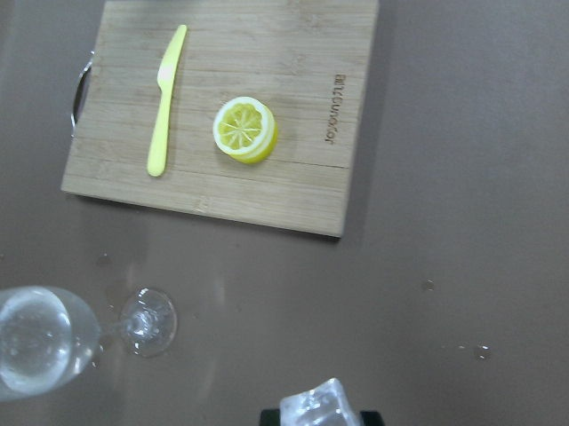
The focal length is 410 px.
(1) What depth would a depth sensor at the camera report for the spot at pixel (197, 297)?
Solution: Its depth is about 0.424 m.
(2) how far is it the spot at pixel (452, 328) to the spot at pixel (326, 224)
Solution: About 0.140 m, straight-line.
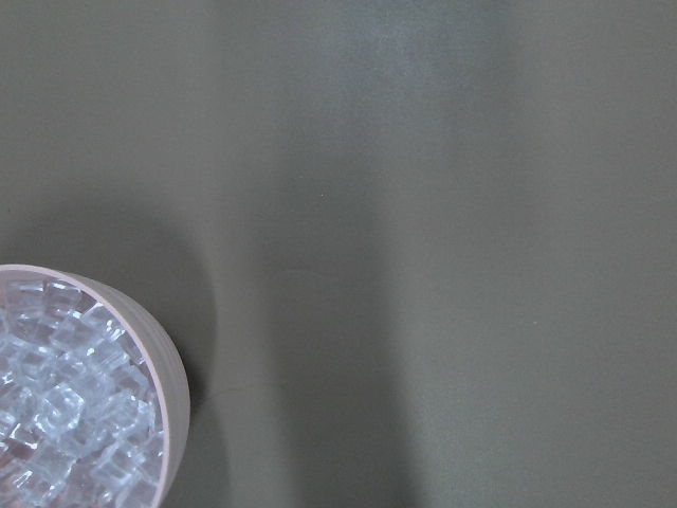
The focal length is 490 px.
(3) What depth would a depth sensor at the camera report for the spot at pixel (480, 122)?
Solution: Its depth is about 0.338 m.
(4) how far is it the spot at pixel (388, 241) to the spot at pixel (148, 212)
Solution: About 0.188 m, straight-line.
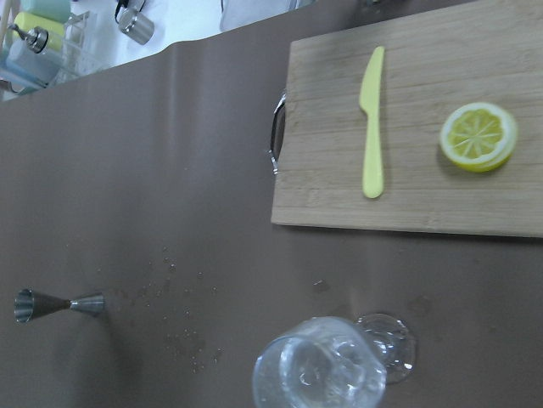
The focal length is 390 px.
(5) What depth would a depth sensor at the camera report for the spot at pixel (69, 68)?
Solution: Its depth is about 0.853 m.
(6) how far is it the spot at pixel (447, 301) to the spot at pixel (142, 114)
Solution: About 0.544 m, straight-line.
